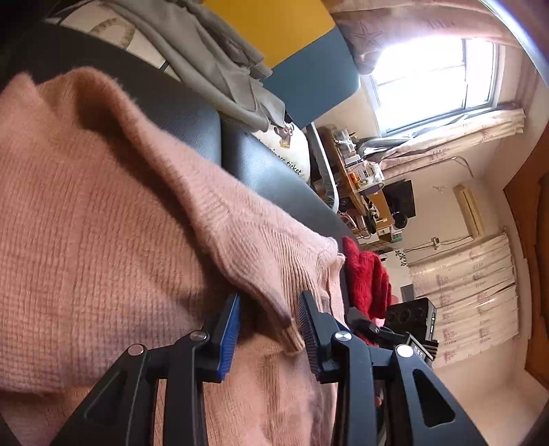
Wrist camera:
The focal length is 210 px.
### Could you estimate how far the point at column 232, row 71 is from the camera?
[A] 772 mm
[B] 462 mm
[B] 462 mm

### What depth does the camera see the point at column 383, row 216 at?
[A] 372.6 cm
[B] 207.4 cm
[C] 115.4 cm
[B] 207.4 cm

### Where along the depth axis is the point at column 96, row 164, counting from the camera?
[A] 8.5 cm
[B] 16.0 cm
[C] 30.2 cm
[A] 8.5 cm

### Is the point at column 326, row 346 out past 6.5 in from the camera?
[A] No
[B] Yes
[A] No

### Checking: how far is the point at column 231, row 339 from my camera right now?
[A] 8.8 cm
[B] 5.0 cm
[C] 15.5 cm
[A] 8.8 cm

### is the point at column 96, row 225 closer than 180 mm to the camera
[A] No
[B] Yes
[B] Yes

